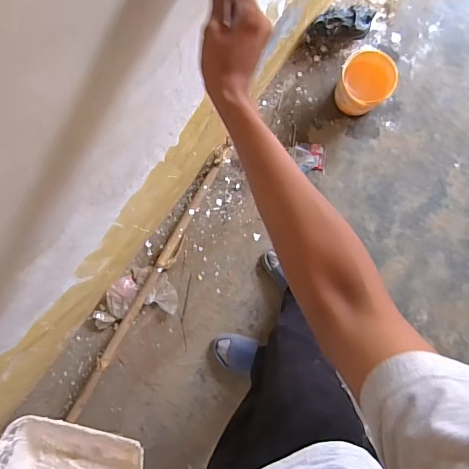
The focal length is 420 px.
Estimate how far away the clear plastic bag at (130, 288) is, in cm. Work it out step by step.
Endpoints: (104, 295), (177, 295)
Actual size ≈ 25.1 cm
Size in the image = 177 − 104 = 73 px
Depth = focal length × actual size / size in the image = 420 × 25.1 / 73 = 144.4 cm
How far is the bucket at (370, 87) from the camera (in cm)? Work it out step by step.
Endpoints: (364, 49), (364, 114)
Actual size ≈ 20.6 cm
Size in the image = 114 − 49 = 65 px
Depth = focal length × actual size / size in the image = 420 × 20.6 / 65 = 133.1 cm
